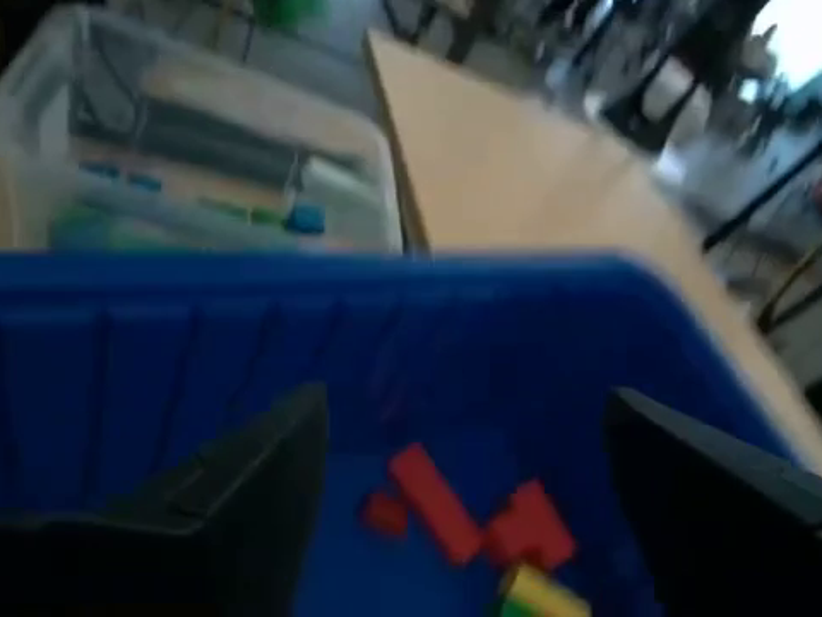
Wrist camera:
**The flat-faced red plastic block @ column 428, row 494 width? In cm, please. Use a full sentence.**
For the flat-faced red plastic block @ column 428, row 494, the width is 3.2 cm.

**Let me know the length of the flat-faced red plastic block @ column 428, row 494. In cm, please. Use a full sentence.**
The object referred to as the flat-faced red plastic block @ column 428, row 494 is roughly 9.2 cm long.

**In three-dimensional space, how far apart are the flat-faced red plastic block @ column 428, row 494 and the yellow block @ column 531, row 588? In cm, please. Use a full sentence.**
A straight line from the flat-faced red plastic block @ column 428, row 494 to the yellow block @ column 531, row 588 would be 9.5 cm long.

